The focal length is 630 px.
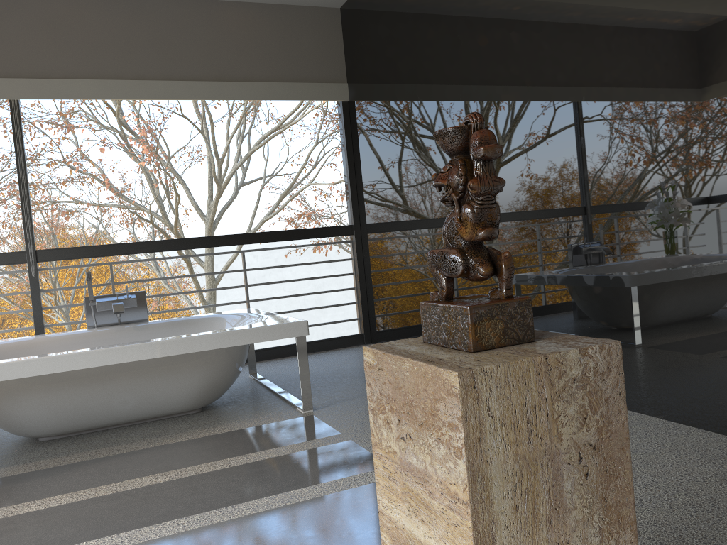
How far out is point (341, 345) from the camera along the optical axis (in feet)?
18.3

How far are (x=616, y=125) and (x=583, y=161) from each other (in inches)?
10.2

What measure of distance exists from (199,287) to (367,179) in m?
13.5

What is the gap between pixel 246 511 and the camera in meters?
2.19

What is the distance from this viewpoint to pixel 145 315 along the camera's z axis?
4.42m

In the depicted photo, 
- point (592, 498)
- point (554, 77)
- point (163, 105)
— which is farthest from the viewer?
point (163, 105)

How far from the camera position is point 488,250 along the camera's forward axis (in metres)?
1.05

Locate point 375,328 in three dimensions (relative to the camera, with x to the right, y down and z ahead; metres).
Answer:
(0.10, 0.55, 5.56)

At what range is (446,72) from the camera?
13.4 feet

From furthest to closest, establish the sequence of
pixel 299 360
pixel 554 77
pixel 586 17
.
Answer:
1. pixel 299 360
2. pixel 554 77
3. pixel 586 17

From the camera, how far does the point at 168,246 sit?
5009mm

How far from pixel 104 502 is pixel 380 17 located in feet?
12.8

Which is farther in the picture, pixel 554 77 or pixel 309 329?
pixel 309 329

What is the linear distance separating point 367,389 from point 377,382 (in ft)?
0.17

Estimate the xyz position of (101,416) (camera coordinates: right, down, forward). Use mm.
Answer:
(-1401, 804, 3371)

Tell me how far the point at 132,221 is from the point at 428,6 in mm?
18734

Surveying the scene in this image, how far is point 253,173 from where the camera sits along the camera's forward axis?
7168mm

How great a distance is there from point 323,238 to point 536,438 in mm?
6724

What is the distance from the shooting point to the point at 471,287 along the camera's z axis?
4.06 metres

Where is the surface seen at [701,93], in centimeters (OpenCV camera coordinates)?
(130, -67, 243)

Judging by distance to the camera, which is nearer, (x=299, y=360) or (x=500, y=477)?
(x=500, y=477)

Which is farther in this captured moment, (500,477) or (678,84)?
(678,84)

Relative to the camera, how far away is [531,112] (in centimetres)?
335
